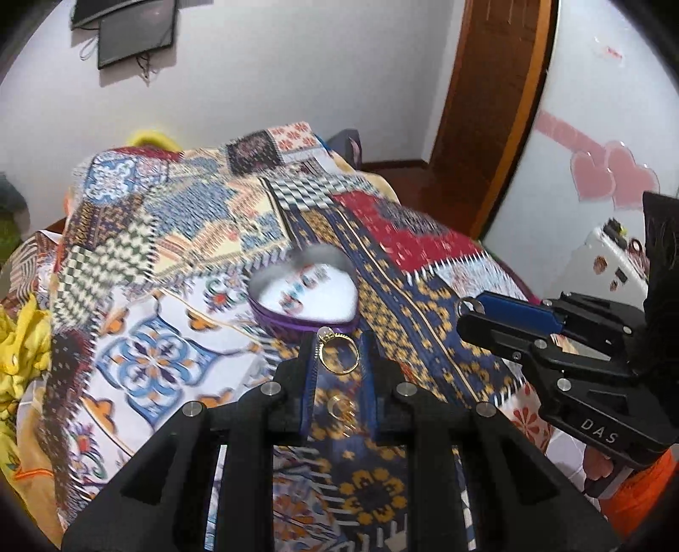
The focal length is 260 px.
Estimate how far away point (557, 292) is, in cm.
85.2
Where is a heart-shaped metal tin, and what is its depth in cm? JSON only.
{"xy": [288, 328], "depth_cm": 19.8}
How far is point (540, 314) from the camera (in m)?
0.117
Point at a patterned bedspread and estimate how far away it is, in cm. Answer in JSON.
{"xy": [154, 328], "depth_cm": 18.8}
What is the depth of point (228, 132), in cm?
117.8
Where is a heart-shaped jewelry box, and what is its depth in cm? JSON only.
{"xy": [307, 292], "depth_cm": 23.1}
